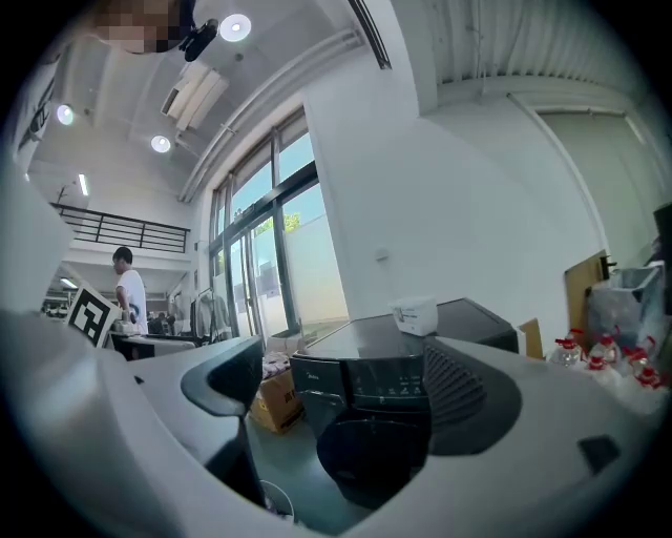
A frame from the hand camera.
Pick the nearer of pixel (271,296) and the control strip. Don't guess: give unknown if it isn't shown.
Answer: the control strip
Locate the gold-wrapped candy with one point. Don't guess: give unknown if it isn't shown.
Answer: unknown
